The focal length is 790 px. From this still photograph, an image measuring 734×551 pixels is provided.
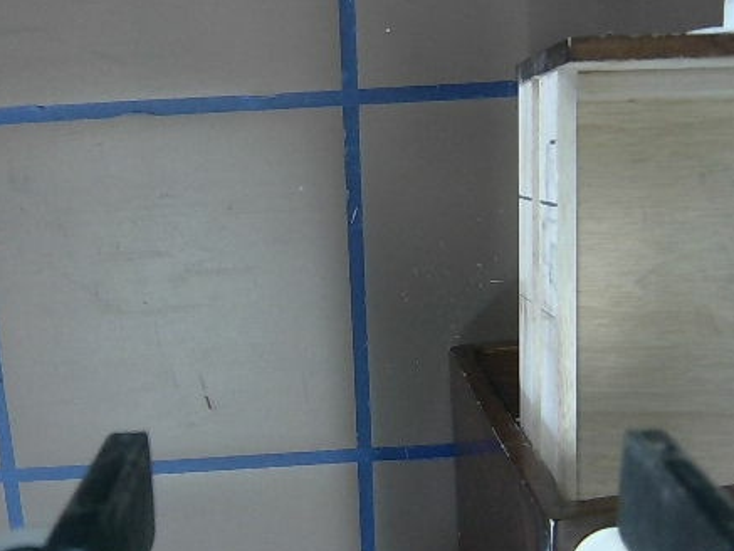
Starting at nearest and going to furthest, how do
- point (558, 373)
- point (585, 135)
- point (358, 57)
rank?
1. point (558, 373)
2. point (585, 135)
3. point (358, 57)

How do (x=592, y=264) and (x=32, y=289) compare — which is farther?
(x=32, y=289)

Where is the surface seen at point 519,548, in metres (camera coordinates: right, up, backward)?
(0.069, -0.124, -0.365)

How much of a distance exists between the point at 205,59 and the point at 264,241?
0.12 metres

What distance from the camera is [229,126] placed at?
0.47m

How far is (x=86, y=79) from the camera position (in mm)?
460

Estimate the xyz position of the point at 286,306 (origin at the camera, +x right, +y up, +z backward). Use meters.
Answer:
(-0.052, -0.020, -0.500)

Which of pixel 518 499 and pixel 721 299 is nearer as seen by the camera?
pixel 518 499

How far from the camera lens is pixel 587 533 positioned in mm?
310

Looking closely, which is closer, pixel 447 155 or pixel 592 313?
pixel 592 313

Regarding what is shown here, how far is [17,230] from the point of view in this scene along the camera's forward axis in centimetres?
47.7

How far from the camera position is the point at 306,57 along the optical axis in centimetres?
46.6

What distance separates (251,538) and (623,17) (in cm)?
41.1

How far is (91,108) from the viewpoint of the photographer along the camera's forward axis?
464mm

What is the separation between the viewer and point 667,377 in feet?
1.30

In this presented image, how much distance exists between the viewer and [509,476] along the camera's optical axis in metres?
0.37

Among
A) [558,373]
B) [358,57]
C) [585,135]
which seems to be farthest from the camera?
[358,57]

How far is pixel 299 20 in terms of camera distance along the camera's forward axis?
18.15 inches

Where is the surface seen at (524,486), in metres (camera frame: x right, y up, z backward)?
(0.068, -0.090, -0.344)

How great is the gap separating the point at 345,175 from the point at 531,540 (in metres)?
0.24

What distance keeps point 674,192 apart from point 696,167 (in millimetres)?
16

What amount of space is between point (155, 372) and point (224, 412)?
5.2 centimetres

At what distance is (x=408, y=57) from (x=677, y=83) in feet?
0.56
